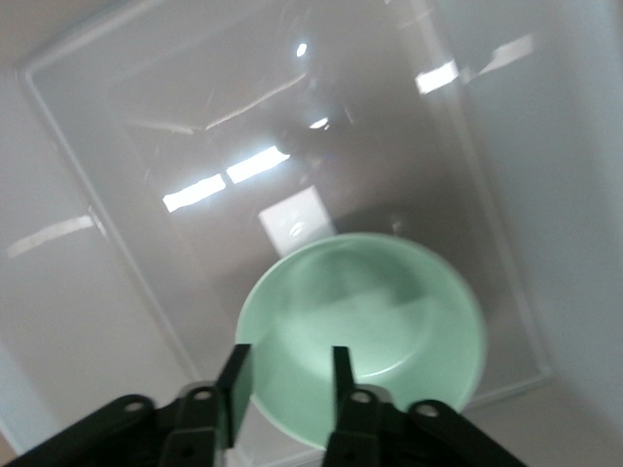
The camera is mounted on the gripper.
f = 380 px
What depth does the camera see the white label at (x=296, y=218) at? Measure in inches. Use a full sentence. From the lens, the white label at (x=296, y=218) is about 8.6 in away.
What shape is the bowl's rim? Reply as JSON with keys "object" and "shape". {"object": "bowl rim", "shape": "round"}
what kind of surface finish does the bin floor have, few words smooth and glossy, with light reflections
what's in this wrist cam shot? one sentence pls A black two-finger gripper is over a light green bowl sitting in a pale, shiny plastic bin, with a small white square-ish piece next to the bowl.
